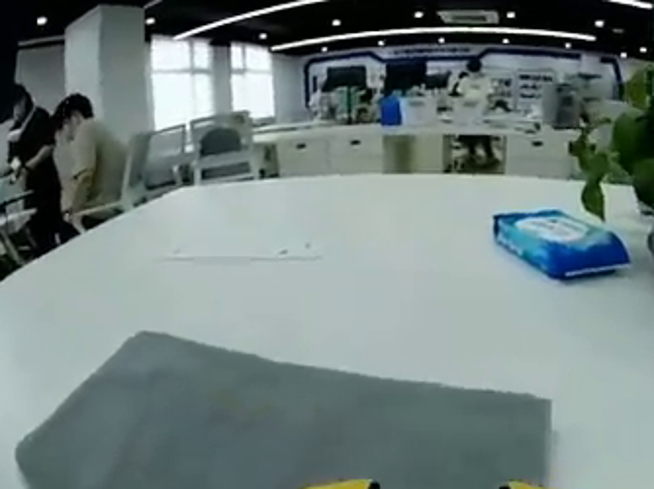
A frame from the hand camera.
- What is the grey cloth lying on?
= The grey cloth is lying on the white table.
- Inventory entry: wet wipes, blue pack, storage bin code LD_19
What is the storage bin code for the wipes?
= LD_19
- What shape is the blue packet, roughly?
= Rectangular
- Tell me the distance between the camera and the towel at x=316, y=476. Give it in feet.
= 0.6
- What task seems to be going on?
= The gripper seems to be about to handle or fold the cloth on the table.
